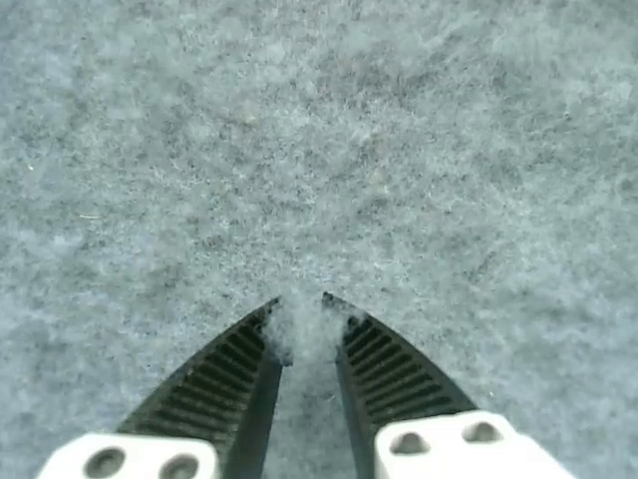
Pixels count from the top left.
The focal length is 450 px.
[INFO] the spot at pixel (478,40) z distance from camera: 14 cm
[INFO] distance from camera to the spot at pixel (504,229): 13 cm
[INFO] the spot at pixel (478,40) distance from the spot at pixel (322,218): 7 cm
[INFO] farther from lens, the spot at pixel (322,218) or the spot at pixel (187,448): The spot at pixel (322,218)
